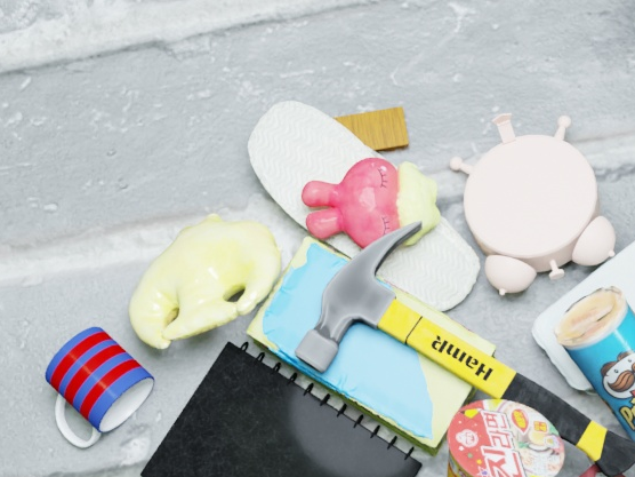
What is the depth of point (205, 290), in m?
1.00
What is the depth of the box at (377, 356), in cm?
102.8
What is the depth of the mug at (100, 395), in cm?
104.0
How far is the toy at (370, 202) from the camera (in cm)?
101.6
